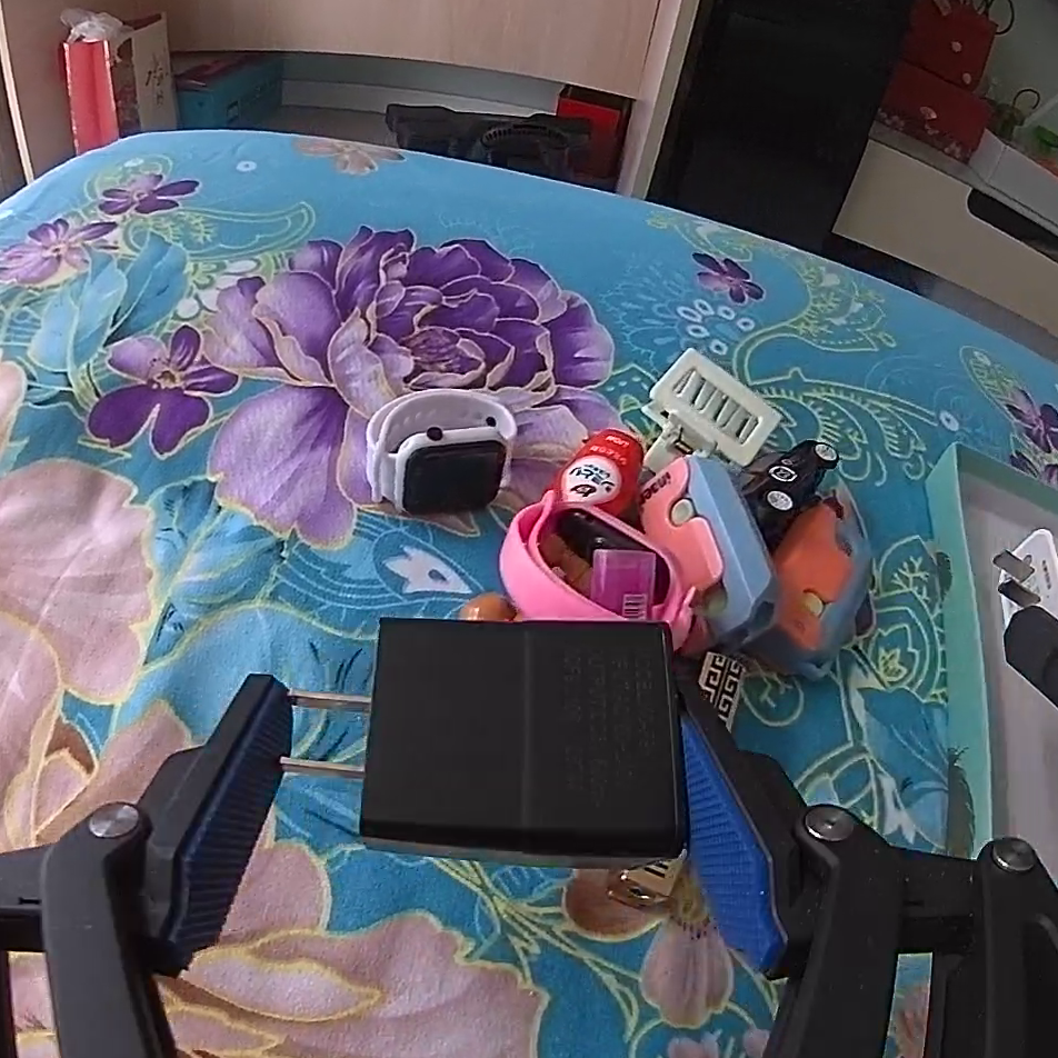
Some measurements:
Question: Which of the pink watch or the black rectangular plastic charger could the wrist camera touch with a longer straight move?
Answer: The pink watch.

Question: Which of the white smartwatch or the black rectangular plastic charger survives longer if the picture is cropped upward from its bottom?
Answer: The white smartwatch.

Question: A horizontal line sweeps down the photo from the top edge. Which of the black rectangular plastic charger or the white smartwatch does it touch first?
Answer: The white smartwatch.

